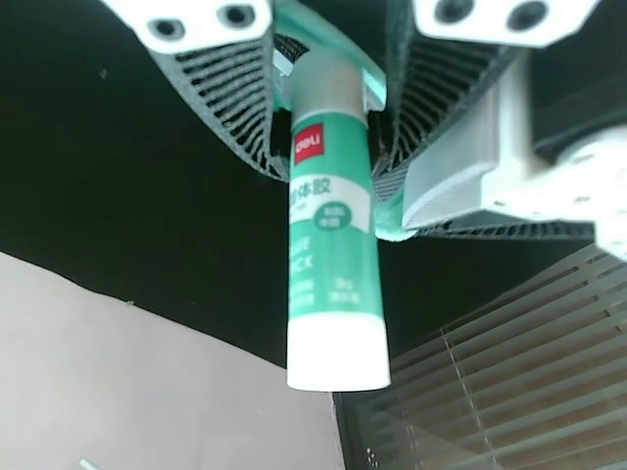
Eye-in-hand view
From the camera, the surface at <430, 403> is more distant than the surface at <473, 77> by 0.508 m.
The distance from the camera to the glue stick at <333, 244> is 0.105 m.
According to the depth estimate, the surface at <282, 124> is 0.126 m from the camera.
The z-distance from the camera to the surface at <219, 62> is 0.085 m.
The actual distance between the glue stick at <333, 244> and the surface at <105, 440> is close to 0.404 m.
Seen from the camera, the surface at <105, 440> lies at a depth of 0.409 m.
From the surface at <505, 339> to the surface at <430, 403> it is 0.131 m.
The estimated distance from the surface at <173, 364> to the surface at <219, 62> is 0.490 m.
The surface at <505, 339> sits 0.568 m from the camera.
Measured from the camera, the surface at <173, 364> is 0.518 m away.
